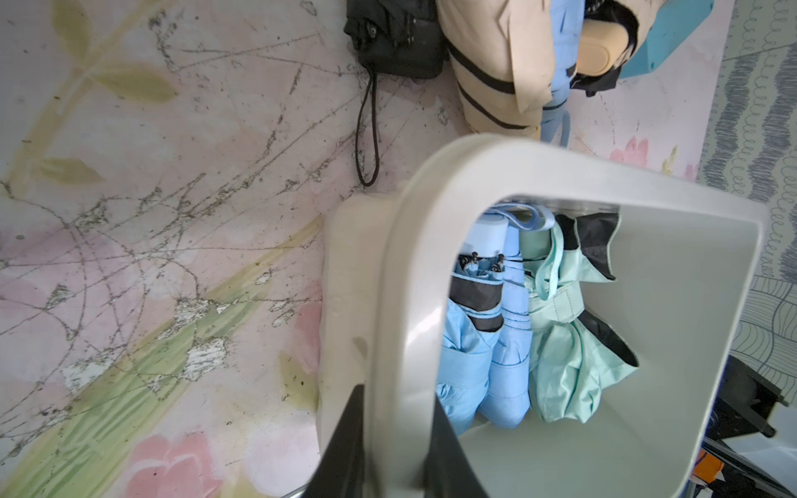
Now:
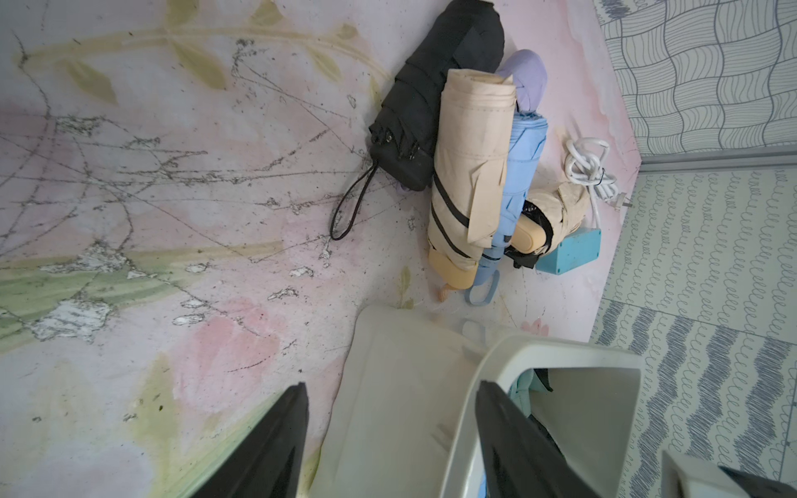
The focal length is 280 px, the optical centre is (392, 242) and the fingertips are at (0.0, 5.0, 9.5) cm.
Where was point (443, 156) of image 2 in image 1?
[451, 12]
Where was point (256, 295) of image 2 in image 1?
[323, 273]
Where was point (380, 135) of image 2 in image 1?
[361, 35]
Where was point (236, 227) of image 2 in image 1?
[274, 226]
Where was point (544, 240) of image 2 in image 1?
[626, 40]
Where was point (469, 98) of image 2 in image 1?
out of view
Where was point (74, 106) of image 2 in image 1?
[76, 204]
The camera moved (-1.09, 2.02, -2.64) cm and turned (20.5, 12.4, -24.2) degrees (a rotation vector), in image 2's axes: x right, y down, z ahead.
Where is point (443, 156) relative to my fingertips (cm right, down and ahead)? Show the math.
In image 1: (451, 12)
Lens distortion: small, but non-square pixels can throw off triangulation
Depth by eye ≈ 21.3 cm
Right of the camera ≈ 3.9 cm
Down from the camera ≈ -6.2 cm
From the fingertips = (right, down, depth) - fingertips = (3.9, -6.2, 21.3) - (0.0, 5.0, 9.5) = (3.9, -11.2, 11.8) cm
Between the fingers? no
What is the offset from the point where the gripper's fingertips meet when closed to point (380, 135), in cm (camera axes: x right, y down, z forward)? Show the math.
In image 1: (361, 35)
Lens distortion: small, but non-square pixels can throw off triangulation
Depth by eye ≈ 21.2 cm
Right of the camera ≈ -0.9 cm
Down from the camera ≈ -7.6 cm
From the fingertips = (right, down, depth) - fingertips = (-0.9, -7.6, 21.2) - (0.0, 5.0, 9.5) = (-0.9, -12.6, 11.7) cm
Between the fingers? no
